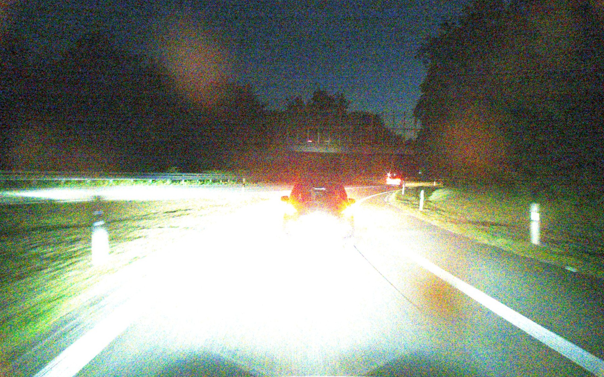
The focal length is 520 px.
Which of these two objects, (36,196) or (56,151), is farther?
(56,151)

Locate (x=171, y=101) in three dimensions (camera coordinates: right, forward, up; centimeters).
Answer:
(-1752, 6982, 1117)

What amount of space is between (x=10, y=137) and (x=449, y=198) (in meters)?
40.6

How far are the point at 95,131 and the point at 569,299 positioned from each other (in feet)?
172

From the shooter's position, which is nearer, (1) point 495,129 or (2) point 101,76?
(1) point 495,129

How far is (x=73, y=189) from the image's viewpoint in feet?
99.0

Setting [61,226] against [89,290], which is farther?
[61,226]

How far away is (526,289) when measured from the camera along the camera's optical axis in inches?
311

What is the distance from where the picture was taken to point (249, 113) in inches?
3100

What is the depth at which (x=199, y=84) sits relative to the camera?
71.5m

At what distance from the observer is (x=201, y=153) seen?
3131 inches

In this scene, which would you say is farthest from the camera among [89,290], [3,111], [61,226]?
[3,111]

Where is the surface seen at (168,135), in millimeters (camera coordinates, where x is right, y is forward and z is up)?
(-17527, 68282, 6723)

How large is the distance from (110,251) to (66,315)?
4436mm

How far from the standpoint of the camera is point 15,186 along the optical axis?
98.5 feet

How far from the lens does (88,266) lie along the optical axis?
25.9 ft

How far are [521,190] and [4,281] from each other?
25721 mm

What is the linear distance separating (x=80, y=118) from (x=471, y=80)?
123 feet

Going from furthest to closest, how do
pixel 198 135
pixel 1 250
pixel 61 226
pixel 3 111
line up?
1. pixel 198 135
2. pixel 3 111
3. pixel 61 226
4. pixel 1 250

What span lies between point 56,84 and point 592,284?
5145cm

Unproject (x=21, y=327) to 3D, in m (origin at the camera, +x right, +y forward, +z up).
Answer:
(-2.52, 4.70, -1.20)

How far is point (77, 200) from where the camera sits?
23.0 m

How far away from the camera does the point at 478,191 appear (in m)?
35.8
